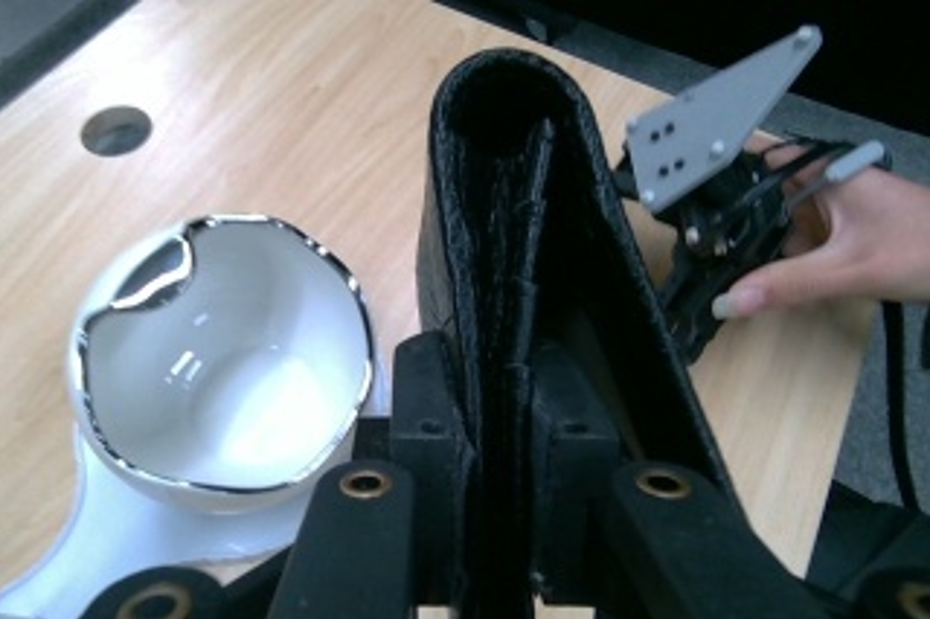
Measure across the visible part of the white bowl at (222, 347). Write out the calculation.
True size: about 12.8 cm
Edge pixels: (220, 216), (220, 510)
Apparent size = 510 - 216 = 294 px
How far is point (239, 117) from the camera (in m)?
0.460
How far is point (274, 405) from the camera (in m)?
0.341
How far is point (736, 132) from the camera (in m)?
0.279
